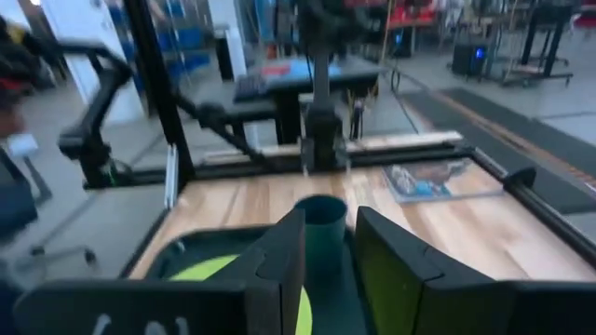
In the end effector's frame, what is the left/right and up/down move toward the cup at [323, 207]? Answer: 2.4 cm right; 17.0 cm down
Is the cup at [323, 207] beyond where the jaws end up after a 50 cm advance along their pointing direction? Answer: no
